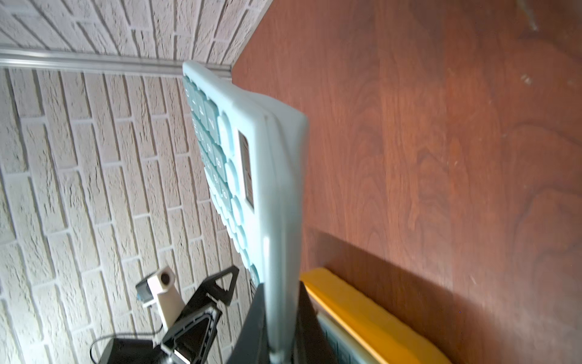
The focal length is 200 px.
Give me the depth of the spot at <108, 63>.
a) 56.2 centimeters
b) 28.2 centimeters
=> a
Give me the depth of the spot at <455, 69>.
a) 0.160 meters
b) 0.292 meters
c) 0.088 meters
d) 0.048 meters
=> a
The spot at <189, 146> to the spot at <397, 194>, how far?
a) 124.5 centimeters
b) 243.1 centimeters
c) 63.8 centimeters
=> c
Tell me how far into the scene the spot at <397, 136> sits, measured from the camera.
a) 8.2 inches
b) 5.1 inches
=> a
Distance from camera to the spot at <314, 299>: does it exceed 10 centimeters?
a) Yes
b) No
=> a
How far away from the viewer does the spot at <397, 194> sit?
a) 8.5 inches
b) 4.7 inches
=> a
